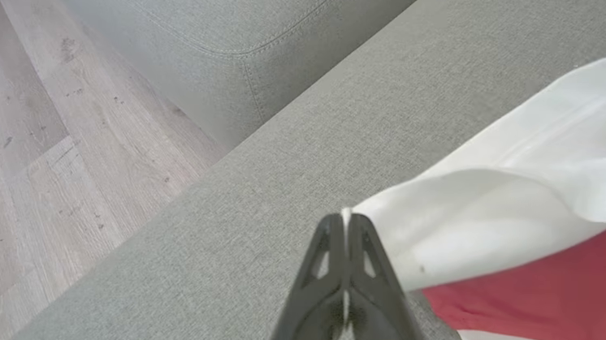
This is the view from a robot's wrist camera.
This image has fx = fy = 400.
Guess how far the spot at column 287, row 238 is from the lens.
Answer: 26.5 cm
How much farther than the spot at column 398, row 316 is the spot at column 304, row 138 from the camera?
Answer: 25.1 cm
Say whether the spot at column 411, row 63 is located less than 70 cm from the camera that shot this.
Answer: yes
